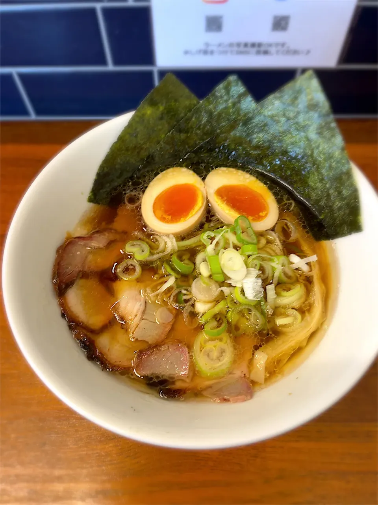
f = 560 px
Prompt: Along its longest axis, how long is the soft-boiled egg half seen at (241,198)?
A) 0.6in B) 1.1in C) 2.0in
Response: C)

Prompt: Quick check: the sliced green onion seen at (212,355) wider than 0.42in?
A) Yes B) No
Response: A)

Prompt: distance from camera to the chashu pork slice seen at (141,313)?
A) 6.3in B) 3.1in C) 12.5in D) 25.0in
Response: C)

Prompt: What is the depth value of the grilled pork slice seen at (86,255)?
A) 19.4in B) 29.1in C) 12.9in
Response: C)

Prompt: Whats the length of the chashu pork slice seen at (141,313)
A) 1.6in B) 0.8in
Response: A)

